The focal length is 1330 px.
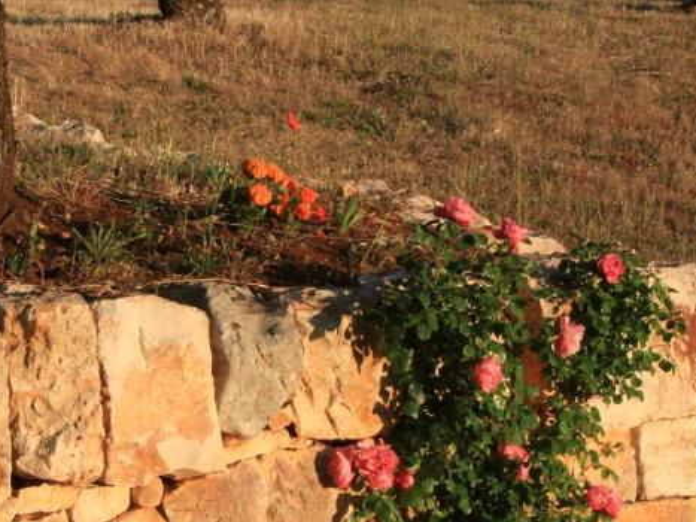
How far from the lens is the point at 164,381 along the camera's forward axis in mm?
3441

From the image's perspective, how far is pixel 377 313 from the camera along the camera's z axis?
12.6 feet

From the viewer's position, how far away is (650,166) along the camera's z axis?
9.86 meters

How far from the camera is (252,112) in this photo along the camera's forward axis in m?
10.2

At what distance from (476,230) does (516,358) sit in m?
0.81

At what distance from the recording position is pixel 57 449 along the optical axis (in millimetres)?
3236

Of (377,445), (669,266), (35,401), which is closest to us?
(35,401)

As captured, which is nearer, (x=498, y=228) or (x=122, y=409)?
(x=122, y=409)

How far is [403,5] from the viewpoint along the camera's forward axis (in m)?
16.0

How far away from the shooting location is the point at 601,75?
40.6 feet

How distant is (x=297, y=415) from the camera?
3.78m

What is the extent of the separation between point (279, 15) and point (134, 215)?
31.7 feet

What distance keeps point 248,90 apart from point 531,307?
695 cm

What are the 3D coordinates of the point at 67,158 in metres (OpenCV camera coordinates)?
(-1.19, -0.43, 5.66)

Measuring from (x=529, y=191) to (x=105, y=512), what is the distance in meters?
5.85

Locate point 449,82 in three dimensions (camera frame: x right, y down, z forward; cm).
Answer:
(88, -155, 1173)

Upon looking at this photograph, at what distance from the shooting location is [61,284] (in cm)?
384

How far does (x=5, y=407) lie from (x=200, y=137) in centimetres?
592

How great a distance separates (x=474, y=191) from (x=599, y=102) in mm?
3176

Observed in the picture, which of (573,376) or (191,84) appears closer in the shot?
(573,376)

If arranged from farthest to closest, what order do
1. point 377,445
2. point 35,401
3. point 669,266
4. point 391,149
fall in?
point 391,149 > point 669,266 > point 377,445 > point 35,401

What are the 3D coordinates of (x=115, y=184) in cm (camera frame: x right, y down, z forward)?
(-88, -29, 502)
